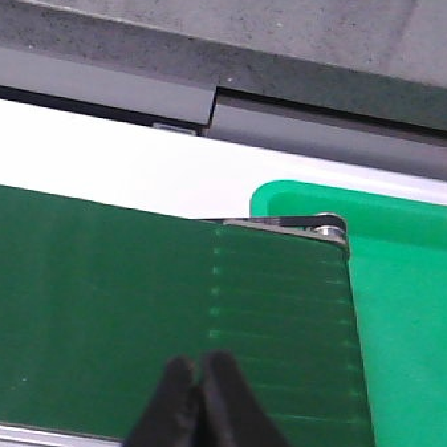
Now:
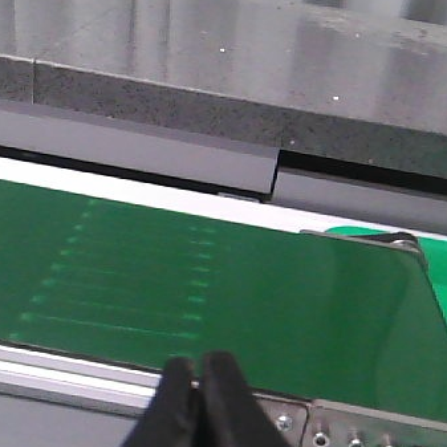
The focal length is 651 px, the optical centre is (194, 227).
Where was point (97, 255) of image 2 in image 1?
[8, 273]
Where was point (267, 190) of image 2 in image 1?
[204, 121]
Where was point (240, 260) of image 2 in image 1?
[160, 267]
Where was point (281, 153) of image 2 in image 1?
[219, 89]
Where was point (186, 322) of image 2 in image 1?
[98, 361]
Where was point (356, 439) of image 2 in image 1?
out of view
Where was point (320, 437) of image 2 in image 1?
out of view
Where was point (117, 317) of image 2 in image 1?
[27, 361]
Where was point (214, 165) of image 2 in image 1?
[147, 96]
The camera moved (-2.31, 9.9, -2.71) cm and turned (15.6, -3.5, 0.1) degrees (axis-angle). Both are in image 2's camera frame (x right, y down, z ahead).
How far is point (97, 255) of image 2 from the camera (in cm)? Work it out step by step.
In image 1: (8, 273)
Lens distortion: small
With the camera's turn undone = (8, 273) rotated by (-15.6, 3.5, -0.1) degrees = (41, 457)
Parallax in y = 457 - 255 = 202 px
Pixels from centre = 457 - 227 = 230 px
Depth = (focal length * move down - pixels from centre * move ahead) / parallax = (651 * 9.9 - 230 * (-2.71)) / 202 = (6444.9 - (-623.3)) / 202 = 7068.2 / 202 = 35.0 cm
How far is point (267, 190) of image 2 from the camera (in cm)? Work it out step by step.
In image 1: (204, 121)
Lens distortion: small
With the camera's turn undone = (204, 121) rotated by (-15.6, 3.5, -0.1) degrees = (244, 299)
Parallax in y = 299 - 190 = 109 px
Pixels from centre = 299 - 227 = 72 px
Depth = (focal length * move down - pixels from centre * move ahead) / parallax = (651 * 9.9 - 72 * (-2.71)) / 109 = (6444.9 - (-195.12)) / 109 = 6640.02 / 109 = 60.9 cm
